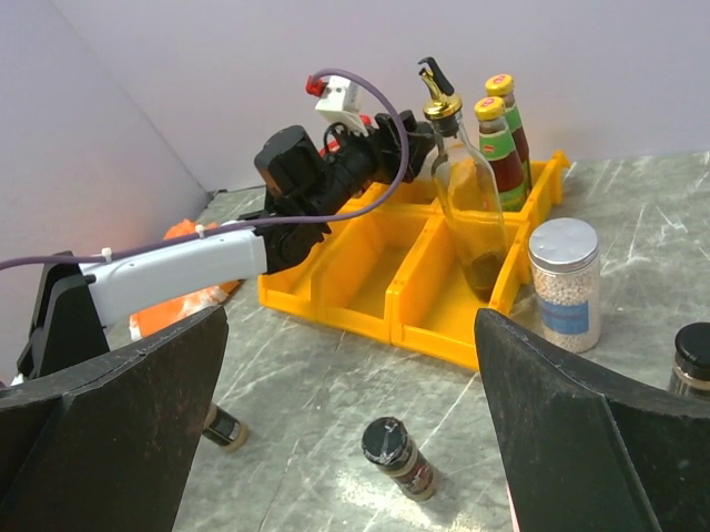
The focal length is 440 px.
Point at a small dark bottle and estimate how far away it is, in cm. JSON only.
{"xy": [391, 449], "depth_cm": 36.2}
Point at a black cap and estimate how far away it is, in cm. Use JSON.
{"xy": [693, 337], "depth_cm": 33.3}
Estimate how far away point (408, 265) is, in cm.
53.4
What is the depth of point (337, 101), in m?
0.502
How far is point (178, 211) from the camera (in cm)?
101.7
